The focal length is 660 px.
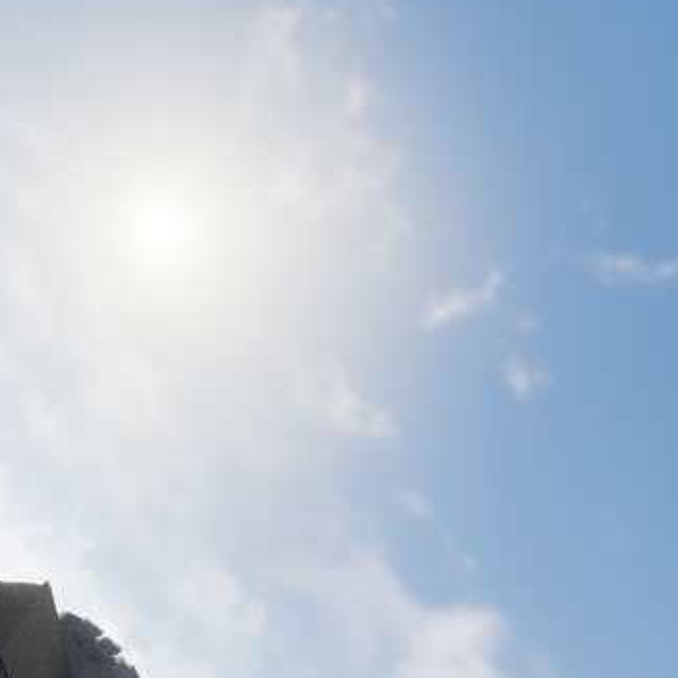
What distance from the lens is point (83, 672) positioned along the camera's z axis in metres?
44.7

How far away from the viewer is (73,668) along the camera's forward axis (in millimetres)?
44805

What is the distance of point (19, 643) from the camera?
33825 millimetres

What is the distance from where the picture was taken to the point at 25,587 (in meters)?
36.9

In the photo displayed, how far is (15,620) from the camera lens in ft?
111
